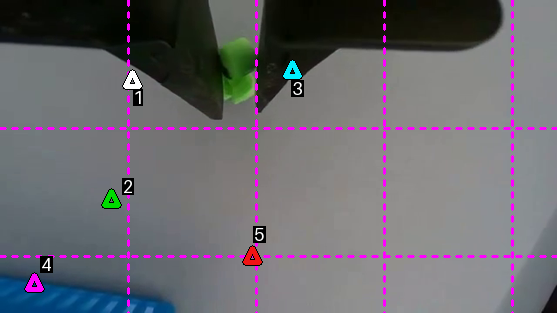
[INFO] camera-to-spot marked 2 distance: 11.7cm
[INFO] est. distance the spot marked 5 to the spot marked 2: 6.5cm
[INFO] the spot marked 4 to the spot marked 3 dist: 12.5cm
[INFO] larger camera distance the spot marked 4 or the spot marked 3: the spot marked 4
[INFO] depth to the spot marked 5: 12.9cm
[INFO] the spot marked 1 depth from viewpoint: 11.5cm
